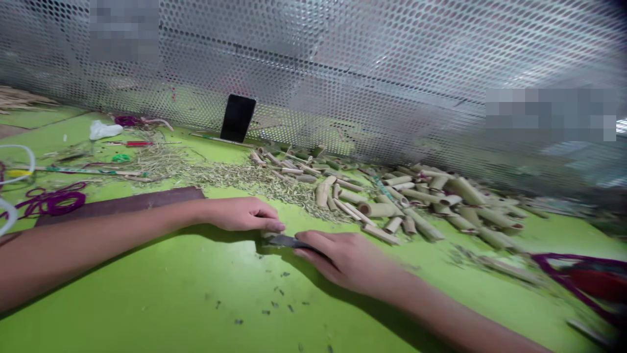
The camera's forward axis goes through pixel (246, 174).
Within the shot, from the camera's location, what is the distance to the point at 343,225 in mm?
309

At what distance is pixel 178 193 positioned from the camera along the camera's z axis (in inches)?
11.48

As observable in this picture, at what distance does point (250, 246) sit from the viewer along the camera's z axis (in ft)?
0.788

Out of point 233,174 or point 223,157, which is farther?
point 223,157

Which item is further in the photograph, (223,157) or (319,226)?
(223,157)

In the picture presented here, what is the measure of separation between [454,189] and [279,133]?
3.458 ft

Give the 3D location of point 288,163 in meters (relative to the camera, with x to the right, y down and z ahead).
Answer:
(0.112, -0.039, 0.413)

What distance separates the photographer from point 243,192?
329 mm

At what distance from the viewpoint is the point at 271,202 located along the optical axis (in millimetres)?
323

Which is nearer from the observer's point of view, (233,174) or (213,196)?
(213,196)

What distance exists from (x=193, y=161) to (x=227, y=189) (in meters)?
0.133

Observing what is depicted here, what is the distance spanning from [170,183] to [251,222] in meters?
0.191

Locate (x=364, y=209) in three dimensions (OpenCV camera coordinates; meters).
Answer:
(0.260, 0.104, 0.341)

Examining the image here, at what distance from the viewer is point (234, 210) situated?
0.219m

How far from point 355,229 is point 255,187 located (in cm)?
22.4

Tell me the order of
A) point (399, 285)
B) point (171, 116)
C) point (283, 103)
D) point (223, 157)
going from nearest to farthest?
point (399, 285), point (223, 157), point (283, 103), point (171, 116)

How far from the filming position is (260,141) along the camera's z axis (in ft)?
1.737

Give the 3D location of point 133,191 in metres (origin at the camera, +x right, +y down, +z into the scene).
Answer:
(-0.197, 0.041, 0.274)

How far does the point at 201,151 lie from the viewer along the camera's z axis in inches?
16.54

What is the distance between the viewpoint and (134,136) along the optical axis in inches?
16.12

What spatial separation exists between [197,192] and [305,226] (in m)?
0.222

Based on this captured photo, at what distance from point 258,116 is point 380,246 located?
117.5 cm

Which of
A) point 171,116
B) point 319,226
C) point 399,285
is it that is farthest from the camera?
point 171,116
